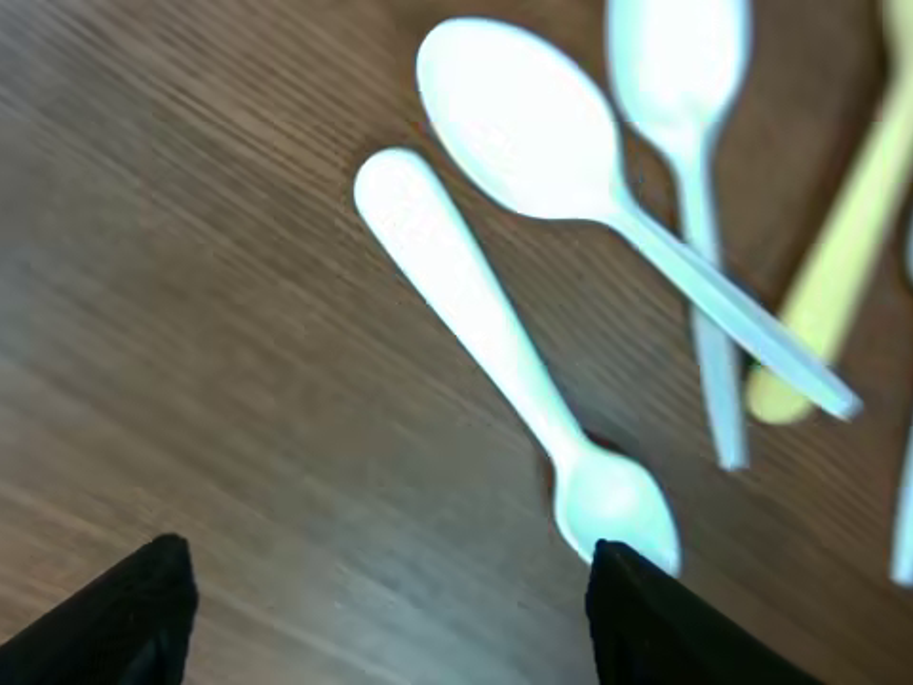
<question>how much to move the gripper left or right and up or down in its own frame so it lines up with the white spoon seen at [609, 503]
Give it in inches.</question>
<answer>2.7 in to the right, 2.3 in down</answer>
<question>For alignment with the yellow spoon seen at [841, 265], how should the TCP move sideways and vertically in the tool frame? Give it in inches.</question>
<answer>5.2 in to the right, 0.6 in up</answer>
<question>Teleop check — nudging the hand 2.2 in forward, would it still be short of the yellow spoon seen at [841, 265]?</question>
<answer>Yes</answer>
